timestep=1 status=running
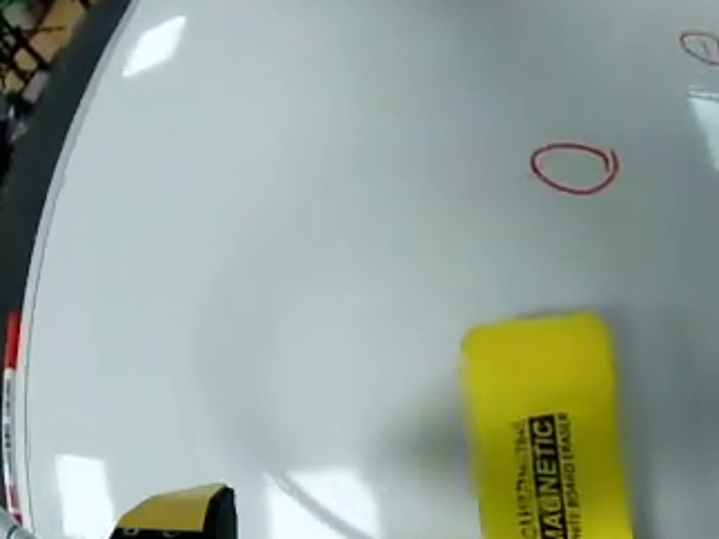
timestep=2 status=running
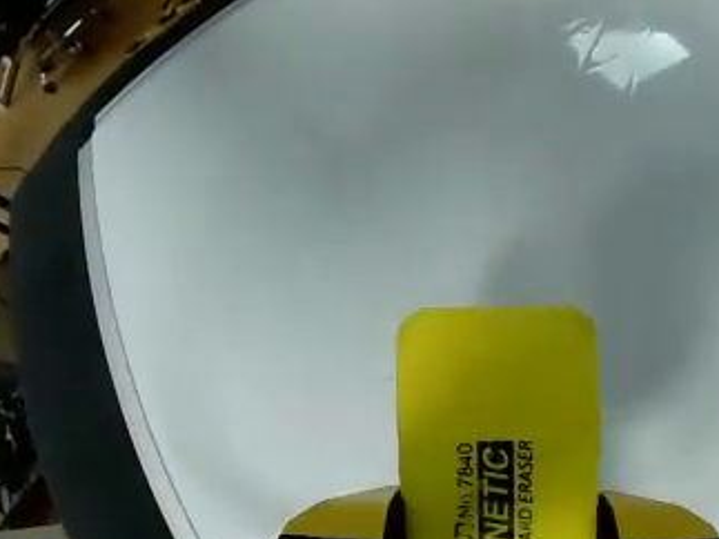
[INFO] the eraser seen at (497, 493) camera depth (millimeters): 87
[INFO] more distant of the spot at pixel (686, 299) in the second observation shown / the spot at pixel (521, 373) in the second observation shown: spot at pixel (686, 299) in the second observation shown
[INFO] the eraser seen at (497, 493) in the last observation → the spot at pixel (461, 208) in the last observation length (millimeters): 140
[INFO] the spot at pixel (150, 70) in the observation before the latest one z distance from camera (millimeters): 317
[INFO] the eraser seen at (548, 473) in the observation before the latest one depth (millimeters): 126
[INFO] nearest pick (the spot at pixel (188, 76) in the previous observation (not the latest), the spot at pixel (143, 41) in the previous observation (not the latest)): spot at pixel (188, 76) in the previous observation (not the latest)
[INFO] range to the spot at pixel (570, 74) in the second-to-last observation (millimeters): 200
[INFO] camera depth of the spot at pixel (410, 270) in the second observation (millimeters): 204
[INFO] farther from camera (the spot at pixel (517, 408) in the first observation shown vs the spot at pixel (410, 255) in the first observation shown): spot at pixel (410, 255) in the first observation shown
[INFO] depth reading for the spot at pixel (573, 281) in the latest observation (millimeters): 177
